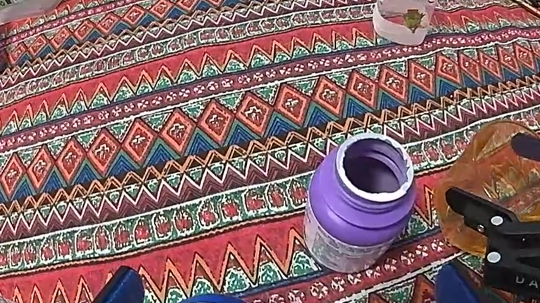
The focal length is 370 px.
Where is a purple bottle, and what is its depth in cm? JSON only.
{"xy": [359, 205], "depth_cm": 18.1}
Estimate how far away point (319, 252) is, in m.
0.233
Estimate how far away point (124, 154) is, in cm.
30.1
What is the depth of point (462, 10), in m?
0.432
